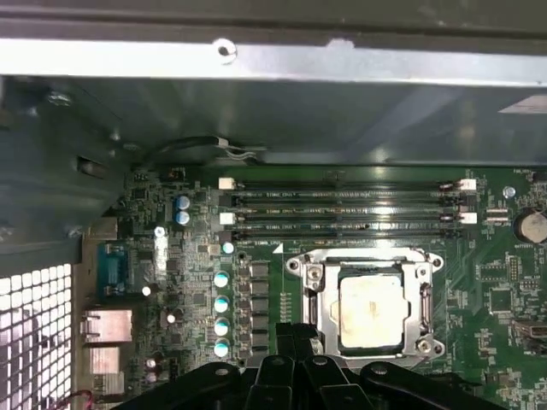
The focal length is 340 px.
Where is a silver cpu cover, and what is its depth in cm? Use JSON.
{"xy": [367, 296], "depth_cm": 20.8}
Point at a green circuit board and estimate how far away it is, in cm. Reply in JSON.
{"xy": [285, 213], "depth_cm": 21.3}
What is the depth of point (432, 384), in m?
0.095
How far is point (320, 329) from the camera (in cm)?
20.6
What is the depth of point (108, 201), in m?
0.153
